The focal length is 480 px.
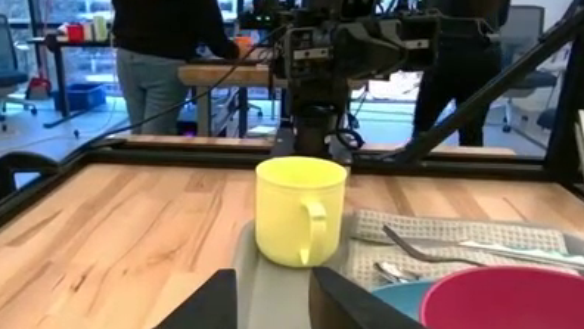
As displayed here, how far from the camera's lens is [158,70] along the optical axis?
1939 millimetres

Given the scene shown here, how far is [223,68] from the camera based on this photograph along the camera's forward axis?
6.560 ft

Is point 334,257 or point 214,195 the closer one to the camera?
point 334,257

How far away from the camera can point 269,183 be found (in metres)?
0.435

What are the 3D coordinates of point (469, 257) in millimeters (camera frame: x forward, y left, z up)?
(471, -167, -89)

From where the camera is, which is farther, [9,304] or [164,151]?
[164,151]

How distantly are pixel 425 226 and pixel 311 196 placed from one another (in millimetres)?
162

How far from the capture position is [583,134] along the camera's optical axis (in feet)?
2.309

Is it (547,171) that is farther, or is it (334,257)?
(547,171)

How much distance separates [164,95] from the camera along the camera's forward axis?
1.988 meters

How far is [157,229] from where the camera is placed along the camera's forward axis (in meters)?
0.543

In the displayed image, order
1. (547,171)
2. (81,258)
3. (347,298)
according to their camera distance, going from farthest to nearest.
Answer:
(547,171)
(81,258)
(347,298)

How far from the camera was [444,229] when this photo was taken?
0.515 meters

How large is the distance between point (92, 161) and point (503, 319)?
0.667 metres

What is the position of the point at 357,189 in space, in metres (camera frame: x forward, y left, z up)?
(0.695, -0.091, -0.037)

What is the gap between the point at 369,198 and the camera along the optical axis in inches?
26.17

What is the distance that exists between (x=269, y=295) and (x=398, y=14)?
37.6 centimetres

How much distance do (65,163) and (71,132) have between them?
12.976 ft

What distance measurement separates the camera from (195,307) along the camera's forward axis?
81 millimetres

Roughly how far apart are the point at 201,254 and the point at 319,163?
6.11 inches

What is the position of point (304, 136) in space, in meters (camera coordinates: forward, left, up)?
(0.747, -0.017, 0.042)

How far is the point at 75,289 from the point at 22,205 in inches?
9.05

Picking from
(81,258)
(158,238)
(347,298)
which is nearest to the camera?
(347,298)
